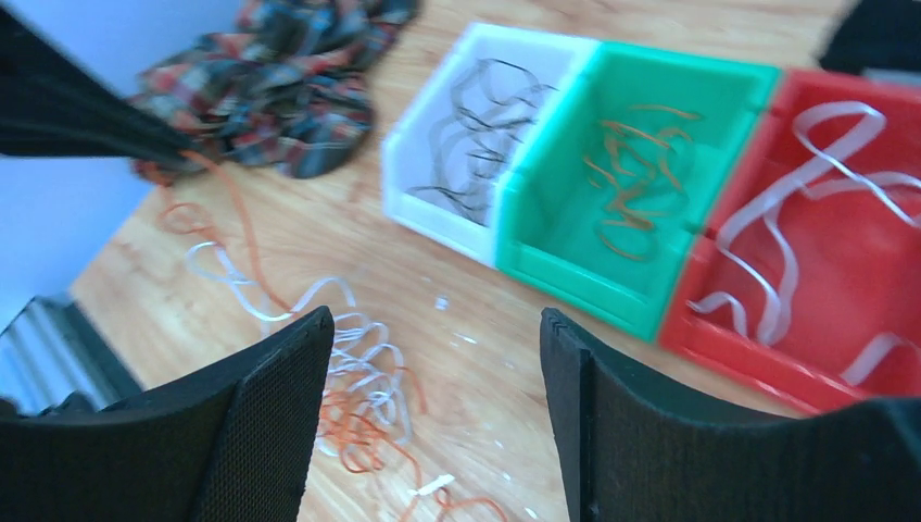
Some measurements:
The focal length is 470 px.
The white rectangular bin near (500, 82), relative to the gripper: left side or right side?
right
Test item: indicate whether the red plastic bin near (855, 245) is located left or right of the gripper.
right
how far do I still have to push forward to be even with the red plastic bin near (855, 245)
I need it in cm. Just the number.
11.6
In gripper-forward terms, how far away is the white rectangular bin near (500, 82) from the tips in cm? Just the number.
29.7
